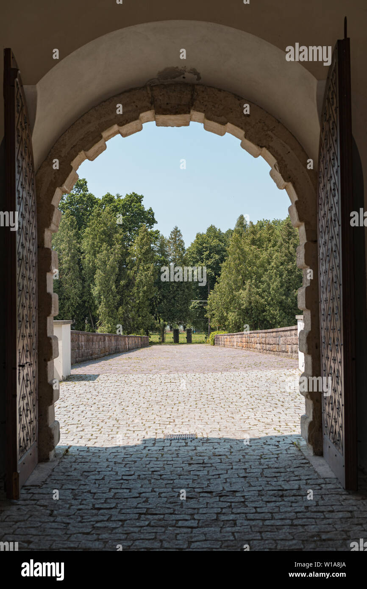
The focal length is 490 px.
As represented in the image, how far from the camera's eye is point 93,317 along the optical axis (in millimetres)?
37062

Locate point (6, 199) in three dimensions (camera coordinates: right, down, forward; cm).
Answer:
(-136, -73, 374)

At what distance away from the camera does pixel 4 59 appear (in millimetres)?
3752

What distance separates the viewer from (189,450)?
5.30 metres

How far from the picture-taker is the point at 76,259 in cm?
3462

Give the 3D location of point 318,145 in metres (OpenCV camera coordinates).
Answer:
(1.39, -1.53, 5.01)

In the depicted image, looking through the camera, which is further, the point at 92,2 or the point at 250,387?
the point at 250,387

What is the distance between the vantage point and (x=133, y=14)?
4.40 m

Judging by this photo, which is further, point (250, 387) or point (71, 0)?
point (250, 387)

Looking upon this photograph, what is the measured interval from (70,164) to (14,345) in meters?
2.27

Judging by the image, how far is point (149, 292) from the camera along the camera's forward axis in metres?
34.9

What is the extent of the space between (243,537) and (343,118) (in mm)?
3132

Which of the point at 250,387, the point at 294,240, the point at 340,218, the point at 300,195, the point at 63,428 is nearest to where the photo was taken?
the point at 340,218

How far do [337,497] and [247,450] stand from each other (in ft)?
5.08

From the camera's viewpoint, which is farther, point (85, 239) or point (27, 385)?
point (85, 239)

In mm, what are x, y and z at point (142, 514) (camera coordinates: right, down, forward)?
(-298, 1602, 3545)

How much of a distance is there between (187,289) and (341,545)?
40.6 meters

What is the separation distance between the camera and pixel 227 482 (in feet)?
14.0

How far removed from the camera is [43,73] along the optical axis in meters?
4.40

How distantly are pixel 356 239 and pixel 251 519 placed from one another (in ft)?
8.69

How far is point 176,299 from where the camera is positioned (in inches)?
1689

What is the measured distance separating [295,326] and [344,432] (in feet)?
38.2

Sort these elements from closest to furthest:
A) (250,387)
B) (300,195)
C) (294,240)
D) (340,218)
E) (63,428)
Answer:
(340,218), (300,195), (63,428), (250,387), (294,240)
